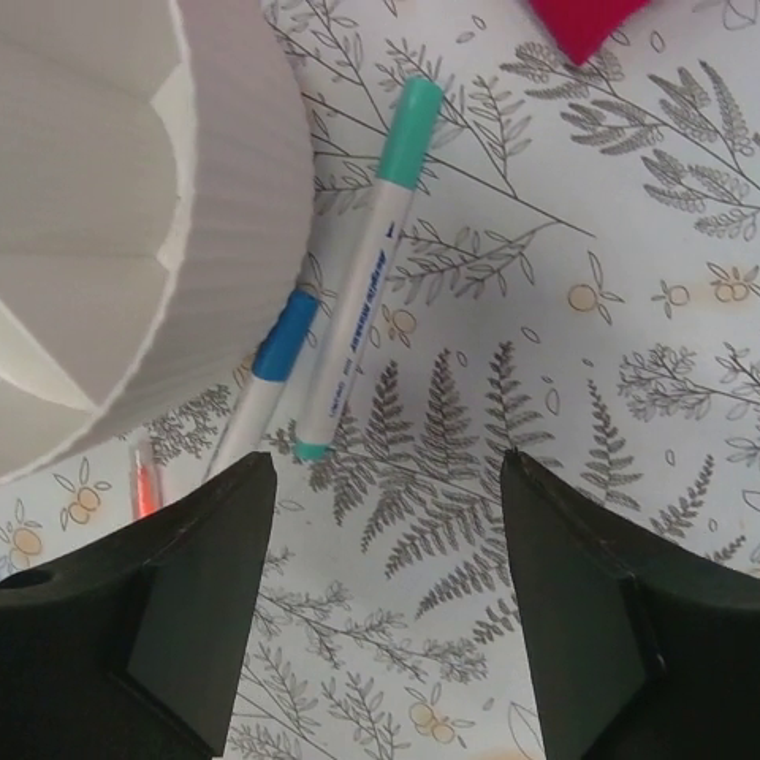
Query: What is the fingertip distance to the teal cap at (410, 135), in centimetres?
Result: approximately 9.8 cm
Query: How much further along its pointing direction must the tool tip go to reach the level of the blue cap at (276, 357), in centimetres?
Result: approximately 5.6 cm
Query: Operator question: is the blue cap at (276, 357) on the right of the gripper? Return a boolean.
Result: false
